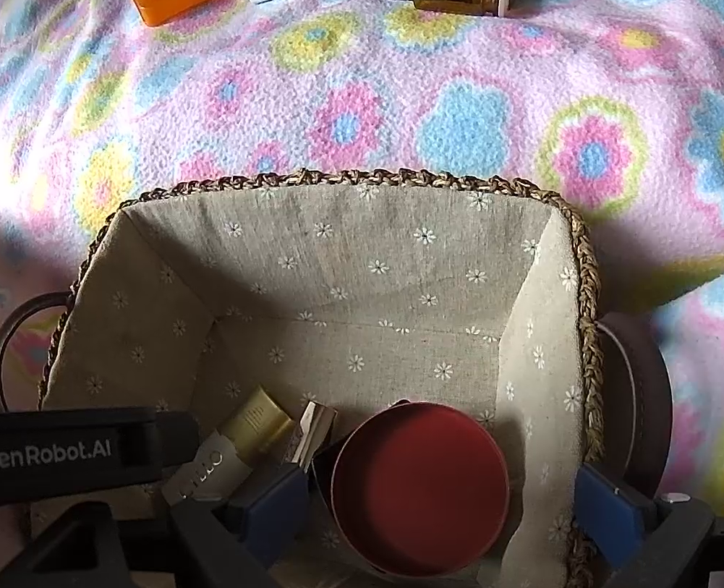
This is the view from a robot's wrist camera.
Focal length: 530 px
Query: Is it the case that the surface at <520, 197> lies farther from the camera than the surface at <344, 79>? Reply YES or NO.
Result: NO
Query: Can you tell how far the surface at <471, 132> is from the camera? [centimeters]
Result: 23.3
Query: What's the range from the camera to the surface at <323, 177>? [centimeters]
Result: 22.6
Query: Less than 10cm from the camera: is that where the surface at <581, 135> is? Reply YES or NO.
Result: NO
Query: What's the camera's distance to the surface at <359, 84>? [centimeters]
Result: 25.4
